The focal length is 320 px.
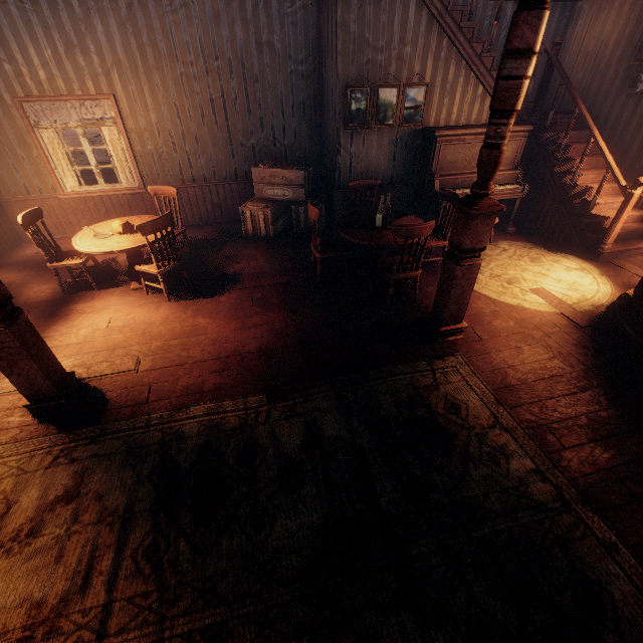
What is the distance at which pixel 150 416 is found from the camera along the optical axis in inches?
126

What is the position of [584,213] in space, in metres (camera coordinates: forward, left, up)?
(5.87, -4.79, 1.97)

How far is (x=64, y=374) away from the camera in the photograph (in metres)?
3.34

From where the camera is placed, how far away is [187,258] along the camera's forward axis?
5.98 metres

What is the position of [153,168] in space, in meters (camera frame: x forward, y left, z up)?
(6.55, 3.43, 3.12)

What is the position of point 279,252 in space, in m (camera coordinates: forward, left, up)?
(6.12, 0.79, 1.31)

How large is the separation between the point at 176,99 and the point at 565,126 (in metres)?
7.62

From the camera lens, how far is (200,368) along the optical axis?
3.74 meters

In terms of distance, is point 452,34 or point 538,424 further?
point 452,34

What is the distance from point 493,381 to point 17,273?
25.1 feet

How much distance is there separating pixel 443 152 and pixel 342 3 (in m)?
2.76

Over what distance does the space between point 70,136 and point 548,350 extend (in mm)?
34803

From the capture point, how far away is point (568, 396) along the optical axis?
11.0 feet

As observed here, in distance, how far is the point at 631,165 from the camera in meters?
6.05

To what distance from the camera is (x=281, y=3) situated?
557cm

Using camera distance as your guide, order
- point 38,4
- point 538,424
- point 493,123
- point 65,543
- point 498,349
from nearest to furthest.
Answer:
1. point 65,543
2. point 493,123
3. point 538,424
4. point 498,349
5. point 38,4

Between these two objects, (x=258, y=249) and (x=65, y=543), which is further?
(x=258, y=249)

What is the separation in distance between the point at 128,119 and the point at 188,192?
1.55m

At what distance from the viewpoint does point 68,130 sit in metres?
28.5

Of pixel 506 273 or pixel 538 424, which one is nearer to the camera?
pixel 538 424

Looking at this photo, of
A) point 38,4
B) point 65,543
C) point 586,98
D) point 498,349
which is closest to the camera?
point 65,543

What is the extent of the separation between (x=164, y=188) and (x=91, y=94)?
218 centimetres

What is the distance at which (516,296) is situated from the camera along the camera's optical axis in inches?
188
